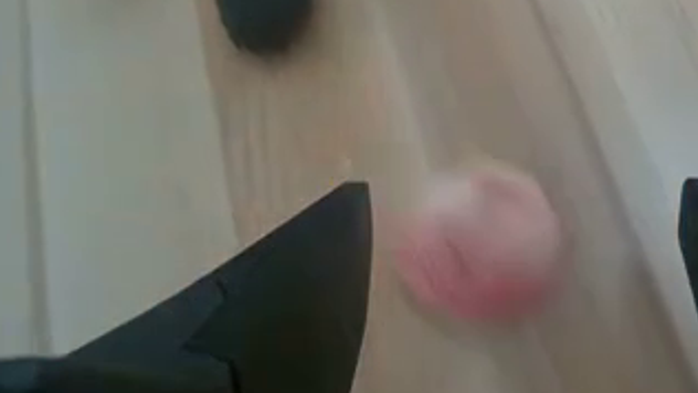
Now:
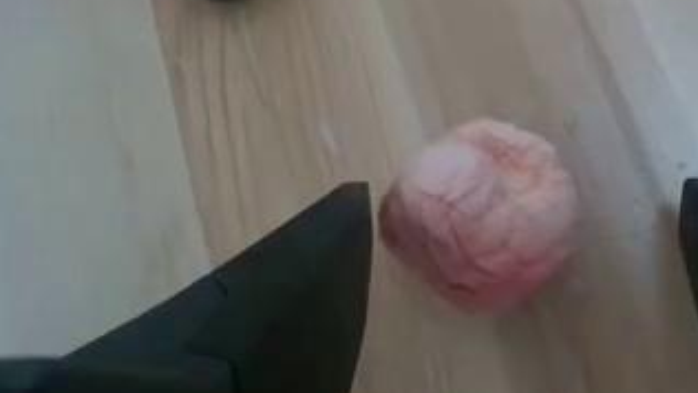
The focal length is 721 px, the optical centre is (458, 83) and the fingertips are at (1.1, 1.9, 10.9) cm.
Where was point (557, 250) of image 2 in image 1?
[542, 272]
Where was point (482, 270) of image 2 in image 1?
[478, 287]
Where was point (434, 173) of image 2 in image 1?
[440, 205]
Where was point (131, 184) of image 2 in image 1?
[180, 205]
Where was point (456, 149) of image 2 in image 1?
[459, 186]
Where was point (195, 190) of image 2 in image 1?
[234, 212]
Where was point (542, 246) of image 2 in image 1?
[529, 268]
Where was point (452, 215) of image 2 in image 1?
[455, 240]
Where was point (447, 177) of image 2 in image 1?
[452, 209]
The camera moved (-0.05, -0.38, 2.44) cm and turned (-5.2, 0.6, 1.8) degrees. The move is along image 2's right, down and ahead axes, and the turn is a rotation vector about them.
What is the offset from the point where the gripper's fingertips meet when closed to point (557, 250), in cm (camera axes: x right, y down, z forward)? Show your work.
Same point in image 1: (542, 272)
Lens distortion: small
Corrected for the turn = (542, 272) rotated by (5.2, -0.6, -1.8) degrees = (538, 201)
Disparity in y = 201 - 250 = -49 px
Pixels from centre = 201 - 83 = 118 px
Depth = (focal length * move down - pixels from centre * move ahead) / disparity = (721 * (-0.38) - 118 * 2.44) / (-49) = (-273.98 - 287.92) / (-49) = -561.9 / (-49) = 11.5 cm
Right of the camera = (x - centre x) * depth / focal length = (557 - 458) * 11.5 / 721 = 1.6 cm
Down from the camera = (y - centre y) * depth / focal length = (250 - 83) * 11.5 / 721 = 2.7 cm
Offset = (right, down, depth) - fingertips = (1.6, 2.7, 11.5) - (1.1, 1.9, 10.9) = (0.5, 0.8, 0.6) cm
Between the fingers? yes
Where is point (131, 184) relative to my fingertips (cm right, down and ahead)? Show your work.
Same point in image 1: (180, 205)
Lens distortion: small
Corrected for the turn = (180, 205) rotated by (5.2, -0.6, -1.8) degrees = (178, 148)
Disparity in x = 178 - 131 = 47 px
Pixels from centre = 178 - 458 = -280 px
Depth = (focal length * move right - pixels from centre * move ahead) / disparity = (721 * (-0.05) - (-280) * 2.44) / 47 = (-36.05 - (-683.2)) / 47 = 647.15 / 47 = 13.8 cm
Right of the camera = (x - centre x) * depth / focal length = (131 - 458) * 13.8 / 721 = -6.3 cm
Down from the camera = (y - centre y) * depth / focal length = (184 - 83) * 13.8 / 721 = 1.9 cm
Offset = (right, down, depth) - fingertips = (-6.3, 1.9, 13.8) - (1.1, 1.9, 10.9) = (-7.4, 0.0, 2.9) cm
Between the fingers? no
